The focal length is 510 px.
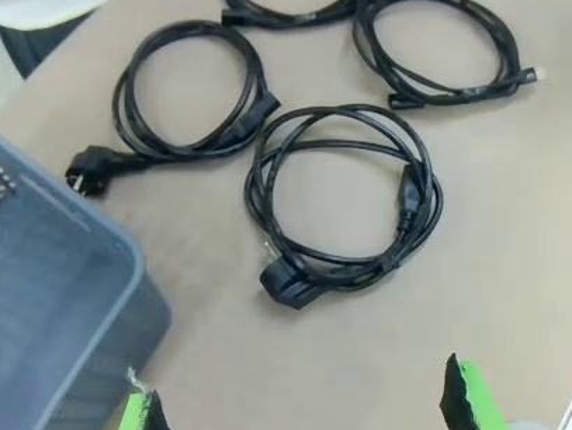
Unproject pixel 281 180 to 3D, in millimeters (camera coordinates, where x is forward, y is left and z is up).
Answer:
(431, 4, 29)

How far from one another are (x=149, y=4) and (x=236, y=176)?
0.239m

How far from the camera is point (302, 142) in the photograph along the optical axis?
441mm

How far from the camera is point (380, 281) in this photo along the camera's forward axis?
396 mm

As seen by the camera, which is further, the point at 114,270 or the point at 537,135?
the point at 537,135

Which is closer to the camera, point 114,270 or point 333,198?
point 114,270

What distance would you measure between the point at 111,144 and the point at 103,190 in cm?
5.1

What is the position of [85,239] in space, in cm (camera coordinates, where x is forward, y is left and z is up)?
(40.0, 16.6, -1.8)

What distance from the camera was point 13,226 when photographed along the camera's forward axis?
41.2 centimetres

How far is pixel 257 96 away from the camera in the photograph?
17.97 inches

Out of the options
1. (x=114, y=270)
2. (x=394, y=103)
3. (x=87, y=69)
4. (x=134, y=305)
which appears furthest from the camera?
(x=87, y=69)

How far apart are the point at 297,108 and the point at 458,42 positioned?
0.630ft

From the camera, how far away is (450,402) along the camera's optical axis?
0.427 feet

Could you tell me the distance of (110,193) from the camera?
1.405ft

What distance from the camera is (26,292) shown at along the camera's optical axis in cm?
39.0

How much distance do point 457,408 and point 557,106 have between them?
446 mm

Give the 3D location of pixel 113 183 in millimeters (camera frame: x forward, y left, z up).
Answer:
(431, 151, 29)

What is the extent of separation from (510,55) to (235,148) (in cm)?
29.2

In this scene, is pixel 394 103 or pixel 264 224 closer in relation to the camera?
pixel 264 224

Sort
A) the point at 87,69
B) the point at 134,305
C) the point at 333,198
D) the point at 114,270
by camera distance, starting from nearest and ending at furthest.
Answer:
the point at 134,305 → the point at 114,270 → the point at 333,198 → the point at 87,69

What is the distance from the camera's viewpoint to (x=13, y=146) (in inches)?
11.90

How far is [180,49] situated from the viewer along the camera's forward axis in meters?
0.487

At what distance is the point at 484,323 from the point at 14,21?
0.585 m
